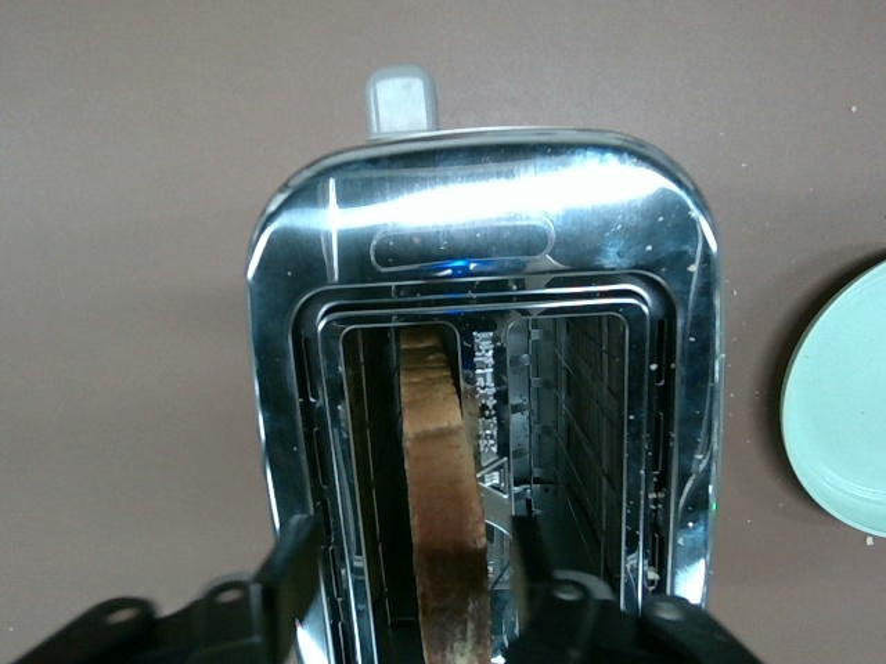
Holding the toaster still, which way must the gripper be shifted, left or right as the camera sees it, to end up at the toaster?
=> right
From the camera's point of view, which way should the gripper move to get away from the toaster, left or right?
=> left
